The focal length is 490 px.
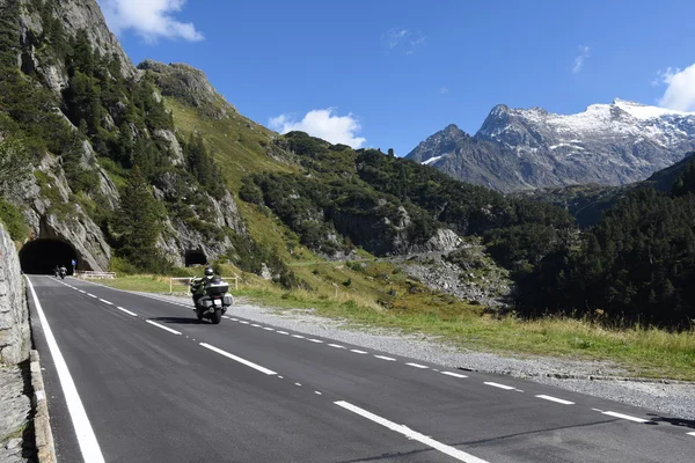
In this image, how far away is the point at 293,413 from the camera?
20.5 ft

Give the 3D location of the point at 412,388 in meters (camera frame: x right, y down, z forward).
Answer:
(1.03, 2.47, 7.67)

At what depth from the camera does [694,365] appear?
971 centimetres

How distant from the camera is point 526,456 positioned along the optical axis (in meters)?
4.76

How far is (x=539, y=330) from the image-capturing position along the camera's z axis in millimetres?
15023

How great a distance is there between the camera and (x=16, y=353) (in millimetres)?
9625

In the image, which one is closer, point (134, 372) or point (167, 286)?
point (134, 372)

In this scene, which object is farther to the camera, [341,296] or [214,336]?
[341,296]

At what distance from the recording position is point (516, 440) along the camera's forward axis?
523 centimetres

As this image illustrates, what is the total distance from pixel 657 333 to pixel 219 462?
1197 cm

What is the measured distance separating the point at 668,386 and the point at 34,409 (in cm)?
974

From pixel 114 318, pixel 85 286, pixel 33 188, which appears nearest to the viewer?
pixel 114 318

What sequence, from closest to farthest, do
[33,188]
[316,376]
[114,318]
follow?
1. [316,376]
2. [114,318]
3. [33,188]

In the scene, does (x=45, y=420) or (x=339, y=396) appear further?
(x=339, y=396)

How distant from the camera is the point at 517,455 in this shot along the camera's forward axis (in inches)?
189

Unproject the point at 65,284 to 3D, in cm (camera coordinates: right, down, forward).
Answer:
(-2338, 437, 4047)

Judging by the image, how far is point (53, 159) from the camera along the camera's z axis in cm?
6869

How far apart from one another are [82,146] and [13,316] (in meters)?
75.1

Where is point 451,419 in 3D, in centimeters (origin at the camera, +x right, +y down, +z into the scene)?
(127, 231, 600)

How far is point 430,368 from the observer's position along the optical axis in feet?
30.5

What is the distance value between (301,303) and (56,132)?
66.5 meters

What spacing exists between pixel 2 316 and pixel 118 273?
194 feet

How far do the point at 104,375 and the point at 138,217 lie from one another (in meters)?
67.9
